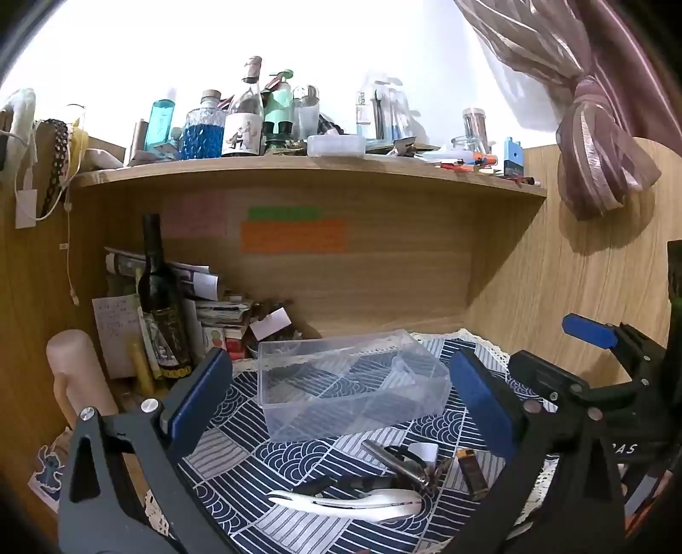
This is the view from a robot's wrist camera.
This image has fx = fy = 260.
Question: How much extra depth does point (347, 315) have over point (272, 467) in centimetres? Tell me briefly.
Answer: Point (347, 315) is farther by 31.9 centimetres.

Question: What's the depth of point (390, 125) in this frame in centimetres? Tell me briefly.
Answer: Maybe 44.3 centimetres.

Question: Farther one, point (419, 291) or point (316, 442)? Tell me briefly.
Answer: The farther one is point (419, 291).

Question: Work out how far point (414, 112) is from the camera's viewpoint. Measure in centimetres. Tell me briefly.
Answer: Looks like 49.6 centimetres.

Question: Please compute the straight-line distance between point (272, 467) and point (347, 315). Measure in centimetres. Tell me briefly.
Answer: They're about 36.0 centimetres apart.

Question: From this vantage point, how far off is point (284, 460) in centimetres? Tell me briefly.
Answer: About 25.3 centimetres from the camera.

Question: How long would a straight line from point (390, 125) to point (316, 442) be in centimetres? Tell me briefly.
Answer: Around 54.2 centimetres, point to point.

